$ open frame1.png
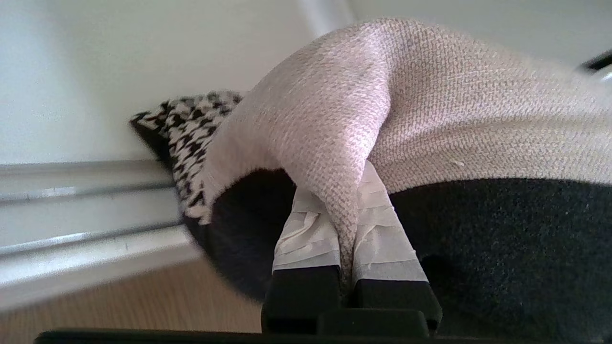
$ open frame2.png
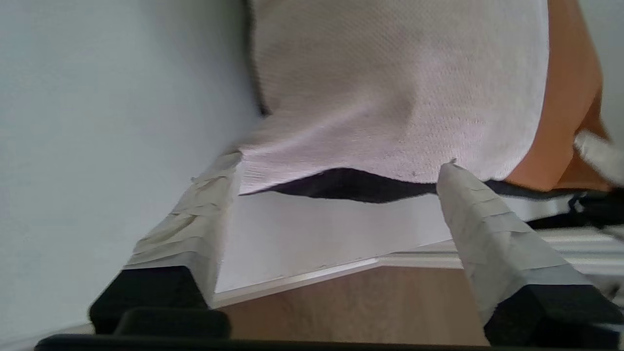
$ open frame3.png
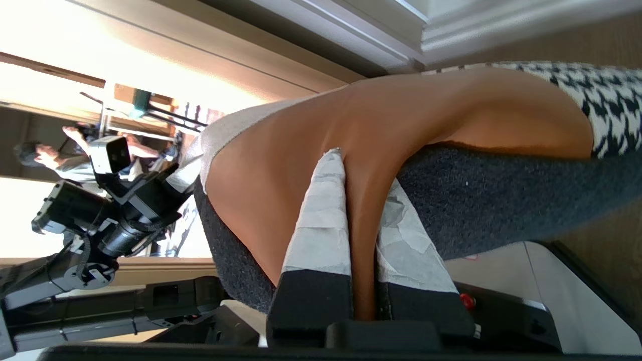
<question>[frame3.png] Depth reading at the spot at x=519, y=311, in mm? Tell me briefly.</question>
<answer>Around 497 millimeters.</answer>
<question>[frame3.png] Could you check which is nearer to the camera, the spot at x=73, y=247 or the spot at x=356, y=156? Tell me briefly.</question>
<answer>The spot at x=356, y=156, I think.</answer>
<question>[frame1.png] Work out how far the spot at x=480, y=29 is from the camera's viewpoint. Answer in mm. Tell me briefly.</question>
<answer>Roughly 548 millimeters from the viewpoint.</answer>
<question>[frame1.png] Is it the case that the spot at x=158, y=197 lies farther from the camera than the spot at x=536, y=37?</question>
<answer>nope</answer>
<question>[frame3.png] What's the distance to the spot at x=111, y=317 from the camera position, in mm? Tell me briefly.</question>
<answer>Maybe 448 millimeters.</answer>
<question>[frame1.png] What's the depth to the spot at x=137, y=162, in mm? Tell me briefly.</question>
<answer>The spot at x=137, y=162 sits about 396 millimeters away.</answer>
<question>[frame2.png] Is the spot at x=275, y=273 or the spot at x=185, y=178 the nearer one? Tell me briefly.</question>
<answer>The spot at x=185, y=178, I think.</answer>
